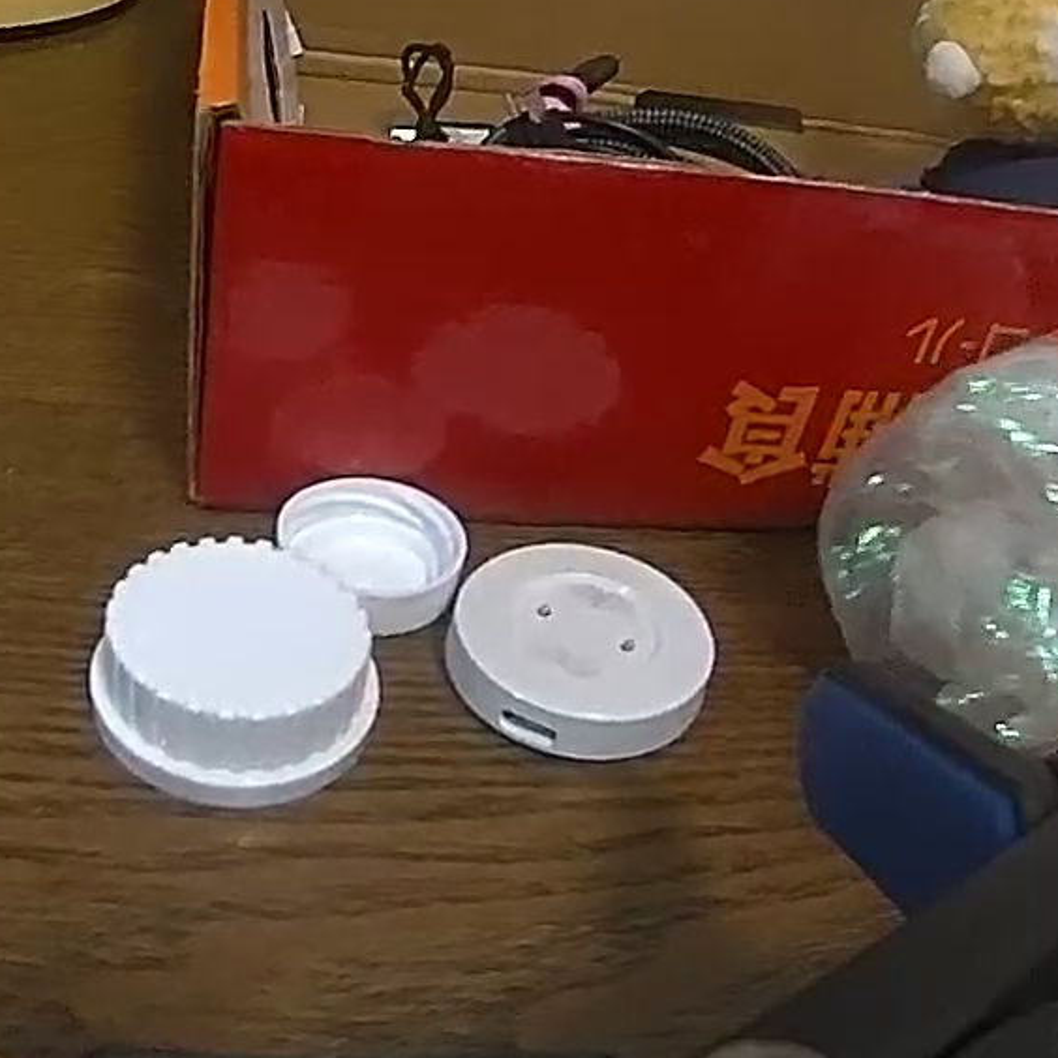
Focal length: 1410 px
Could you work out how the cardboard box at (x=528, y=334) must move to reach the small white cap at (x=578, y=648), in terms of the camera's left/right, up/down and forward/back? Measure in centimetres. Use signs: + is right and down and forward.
(0.6, 4.6, -1.6)
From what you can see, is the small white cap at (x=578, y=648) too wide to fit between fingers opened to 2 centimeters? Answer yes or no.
Yes
